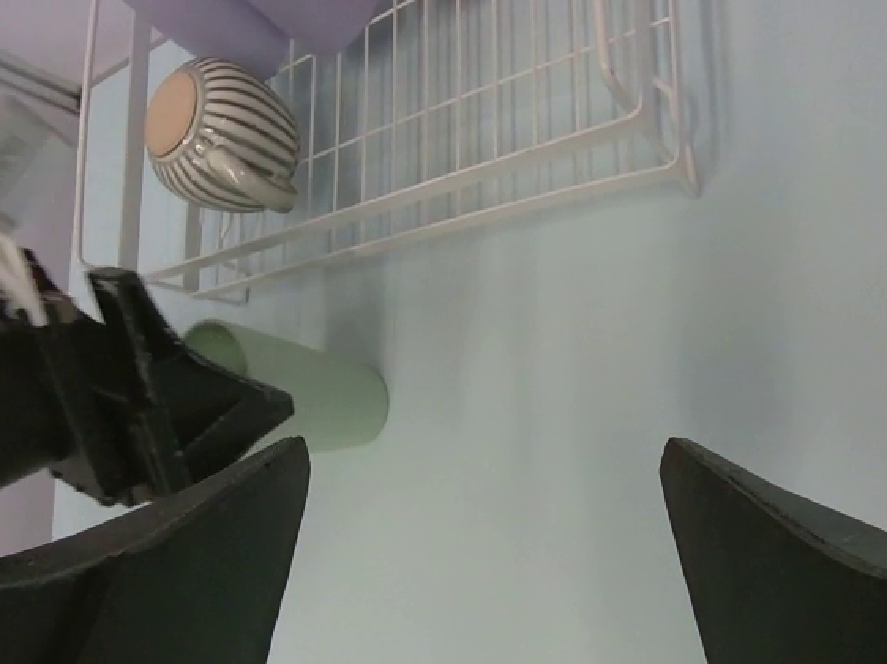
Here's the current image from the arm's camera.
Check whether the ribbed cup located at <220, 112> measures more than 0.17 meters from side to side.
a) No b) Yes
a
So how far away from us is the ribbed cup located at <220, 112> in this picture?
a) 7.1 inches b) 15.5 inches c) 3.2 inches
b
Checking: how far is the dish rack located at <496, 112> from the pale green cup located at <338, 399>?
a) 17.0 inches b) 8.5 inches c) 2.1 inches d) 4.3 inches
b
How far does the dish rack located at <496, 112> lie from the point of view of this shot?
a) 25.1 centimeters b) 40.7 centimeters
b
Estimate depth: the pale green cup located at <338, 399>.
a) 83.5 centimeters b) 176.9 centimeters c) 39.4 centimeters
c
